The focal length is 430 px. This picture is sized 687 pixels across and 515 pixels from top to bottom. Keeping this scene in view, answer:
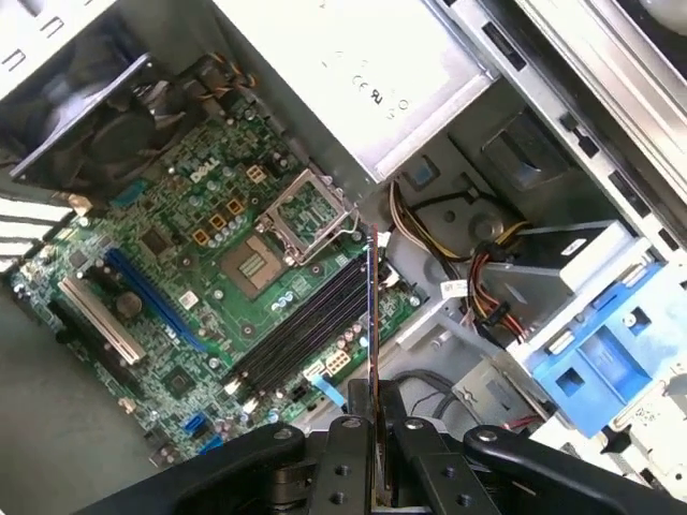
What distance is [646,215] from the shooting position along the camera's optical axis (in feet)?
0.660

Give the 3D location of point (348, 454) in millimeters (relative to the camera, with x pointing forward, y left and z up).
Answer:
(97, -1, -44)

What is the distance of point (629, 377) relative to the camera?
0.673ft

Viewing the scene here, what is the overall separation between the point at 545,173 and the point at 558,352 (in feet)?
0.288

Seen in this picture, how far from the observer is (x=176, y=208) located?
1.127ft

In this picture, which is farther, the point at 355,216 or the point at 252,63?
the point at 355,216

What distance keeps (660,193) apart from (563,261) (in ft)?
0.169

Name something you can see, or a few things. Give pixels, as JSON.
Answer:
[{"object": "ram", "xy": [373, 323]}]

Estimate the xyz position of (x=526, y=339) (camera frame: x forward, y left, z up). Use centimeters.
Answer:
(20.7, -8.9, -3.8)

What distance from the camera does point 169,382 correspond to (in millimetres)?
346

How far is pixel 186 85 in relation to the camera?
0.277m

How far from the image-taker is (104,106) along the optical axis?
0.210 m

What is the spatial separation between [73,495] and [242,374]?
13.0 centimetres

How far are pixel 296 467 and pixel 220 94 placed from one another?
0.287 m

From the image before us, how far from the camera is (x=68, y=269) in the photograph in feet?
1.121

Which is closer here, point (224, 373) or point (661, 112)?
point (661, 112)

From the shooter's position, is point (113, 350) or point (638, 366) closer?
point (638, 366)

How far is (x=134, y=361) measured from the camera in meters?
0.332
